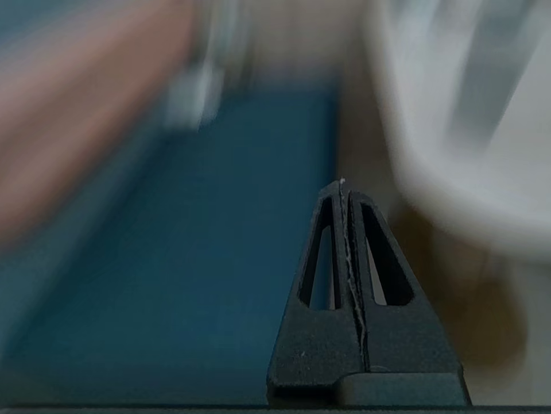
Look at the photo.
the spot at pixel <73, 155> or the spot at pixel <353, 44> in front: The spot at pixel <73, 155>.
the spot at pixel <33, 90> distance from lens: 0.64 m.
camera-to-spot at pixel <255, 259> distance: 0.72 m.
distance from camera to the spot at pixel <117, 118>: 0.82 m.
depth of the spot at pixel <39, 269>: 0.69 m.
estimated depth of the spot at pixel <24, 33>: 0.69 m.
